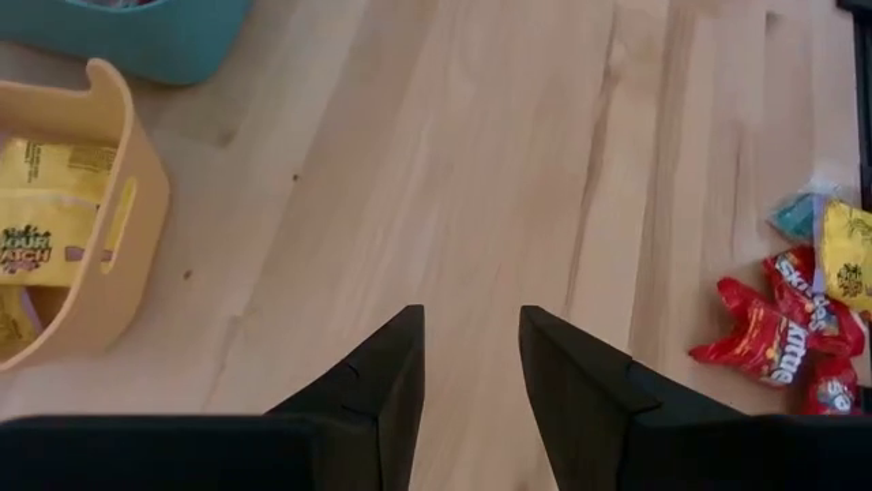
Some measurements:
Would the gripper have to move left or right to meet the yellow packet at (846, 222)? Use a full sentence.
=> To bring the tool in line with the yellow packet at (846, 222), nudge it right.
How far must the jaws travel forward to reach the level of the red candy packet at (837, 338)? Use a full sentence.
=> Along the tool axis, the red candy packet at (837, 338) sits beyond the tool tip by 168 mm.
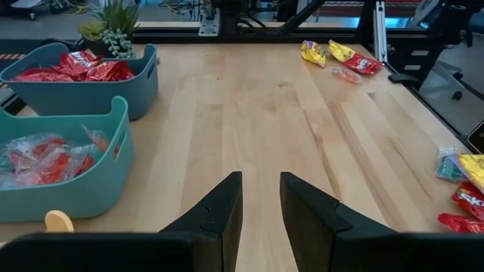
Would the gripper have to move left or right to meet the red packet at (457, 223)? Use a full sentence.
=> To bring the tool in line with the red packet at (457, 223), nudge it right.
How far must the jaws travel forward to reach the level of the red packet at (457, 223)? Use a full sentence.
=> Along the tool axis, the red packet at (457, 223) sits beyond the tool tip by 109 mm.
